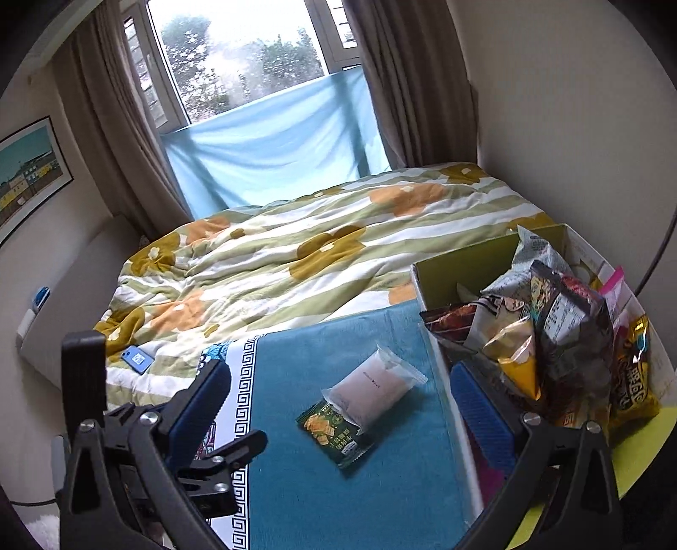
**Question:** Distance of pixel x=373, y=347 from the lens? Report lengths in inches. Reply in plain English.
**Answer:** Pixel x=373, y=347 sits about 14.3 inches away.

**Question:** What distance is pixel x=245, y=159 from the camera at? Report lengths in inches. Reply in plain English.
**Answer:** Roughly 49.9 inches.

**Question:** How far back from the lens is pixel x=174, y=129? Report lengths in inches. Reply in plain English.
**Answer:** Around 41.5 inches.

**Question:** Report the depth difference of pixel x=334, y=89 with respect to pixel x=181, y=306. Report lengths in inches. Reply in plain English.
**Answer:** Estimated 9.4 inches.

